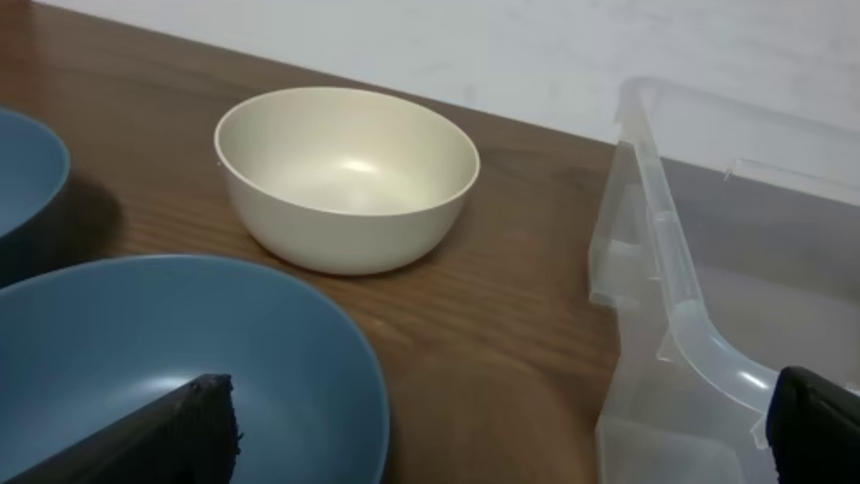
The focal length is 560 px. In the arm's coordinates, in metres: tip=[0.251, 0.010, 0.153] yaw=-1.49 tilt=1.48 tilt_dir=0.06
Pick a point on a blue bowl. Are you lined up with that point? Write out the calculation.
Blue bowl: pixel (71, 347)
Going straight down, the gripper lands: below the image
Offset right in the image: about -0.150 m
Offset up in the image: about 0.103 m
Image right, in the arm's axes = (cos(yaw), sin(yaw)) = (cos(-1.49), sin(-1.49)) = (0.081, -0.997)
Image up, in the arm's axes = (-sin(yaw), cos(yaw)) = (0.997, 0.081)
Move = offset right * image right + offset up * image up = -0.150 * (0.081, -0.997) + 0.103 * (0.997, 0.081) = (0.091, 0.158) m
Goal = tip + move = (0.251, 0.010) + (0.091, 0.158) = (0.342, 0.168) m
Length of the move = sqrt(0.091^2 + 0.158^2) = 0.182 m
Lined up (within 0.02 m)? 0.182 >= 0.02, so no
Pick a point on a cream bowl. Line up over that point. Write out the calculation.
Cream bowl: pixel (352, 167)
Going straight down, the gripper lands: below the image
Offset right in the image: about -0.078 m
Offset up in the image: about 0.330 m
Image right, in the arm's axes = (cos(yaw), sin(yaw)) = (cos(-1.49), sin(-1.49)) = (0.081, -0.997)
Image up, in the arm's axes = (-sin(yaw), cos(yaw)) = (0.997, 0.081)
Move = offset right * image right + offset up * image up = -0.078 * (0.081, -0.997) + 0.330 * (0.997, 0.081) = (0.323, 0.104) m
Goal = tip + move = (0.251, 0.010) + (0.323, 0.104) = (0.574, 0.114) m
Length of the move = sqrt(0.323^2 + 0.104^2) = 0.339 m
Already lined up (within 0.02 m)? 0.339 >= 0.02, so no
